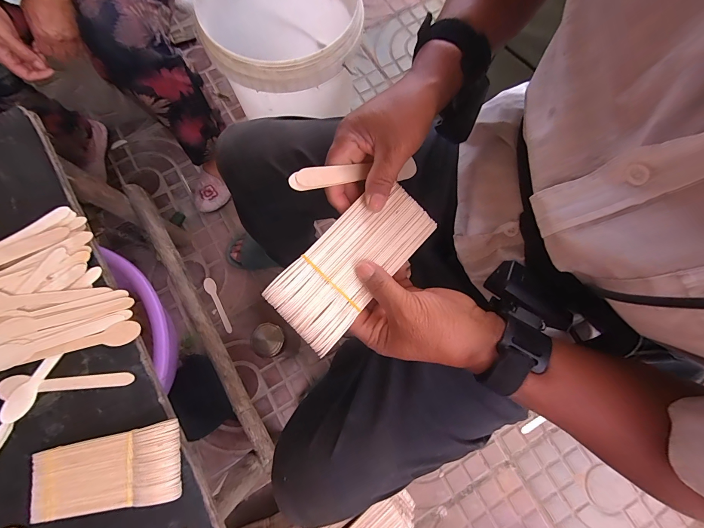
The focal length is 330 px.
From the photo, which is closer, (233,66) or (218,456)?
(233,66)

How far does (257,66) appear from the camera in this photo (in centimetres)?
58.0

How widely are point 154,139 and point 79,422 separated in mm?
884

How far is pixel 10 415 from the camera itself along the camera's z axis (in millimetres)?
392

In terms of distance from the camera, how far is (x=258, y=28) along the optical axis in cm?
76.5

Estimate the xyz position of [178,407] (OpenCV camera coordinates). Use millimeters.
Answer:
(-405, 334, 759)

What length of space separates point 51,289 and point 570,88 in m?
0.59

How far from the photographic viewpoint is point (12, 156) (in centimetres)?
48.7

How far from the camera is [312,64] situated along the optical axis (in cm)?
59.4

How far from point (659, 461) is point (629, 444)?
16 mm

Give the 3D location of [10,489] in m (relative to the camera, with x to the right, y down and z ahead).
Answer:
(-0.393, 0.260, 0.376)

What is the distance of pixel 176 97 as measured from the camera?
24.74 inches

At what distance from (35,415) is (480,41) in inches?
24.95

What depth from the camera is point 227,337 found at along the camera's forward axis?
2.750ft

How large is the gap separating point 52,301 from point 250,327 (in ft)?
1.52

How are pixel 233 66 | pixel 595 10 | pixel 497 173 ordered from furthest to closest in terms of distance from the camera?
pixel 233 66 > pixel 497 173 > pixel 595 10

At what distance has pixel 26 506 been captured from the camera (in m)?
0.37

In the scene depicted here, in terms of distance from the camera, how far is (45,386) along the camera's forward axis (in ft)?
1.32

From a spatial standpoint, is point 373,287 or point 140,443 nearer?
point 373,287

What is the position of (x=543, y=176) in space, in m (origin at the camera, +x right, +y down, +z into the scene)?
(0.144, -0.066, 0.245)

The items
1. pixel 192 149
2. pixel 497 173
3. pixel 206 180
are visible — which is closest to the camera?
pixel 497 173

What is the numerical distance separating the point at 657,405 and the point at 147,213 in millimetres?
813

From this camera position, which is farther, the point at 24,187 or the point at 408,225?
the point at 24,187
